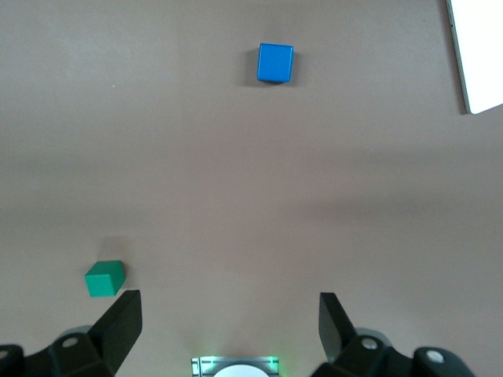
Input: I'm curious how wide the green cube at pixel 105,278 is. Report lengths in cm. Round it. Leave out the unit.
Output: 7
Input: Tell me how wide the bright blue cube at pixel 275,56 is. Report lengths in cm. Round it. Leave out the unit.
Output: 5
Input: Need the farther of the green cube at pixel 105,278 and the bright blue cube at pixel 275,56 from the camera.
Output: green cube
